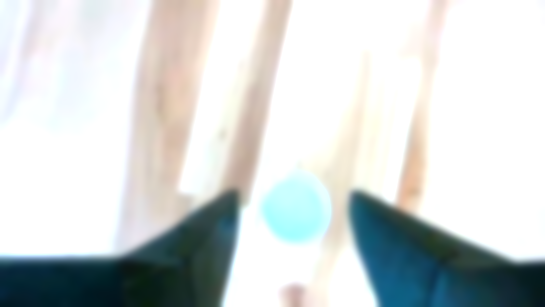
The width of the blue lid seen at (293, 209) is three centimetres.
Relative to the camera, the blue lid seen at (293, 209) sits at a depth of eleven centimetres.
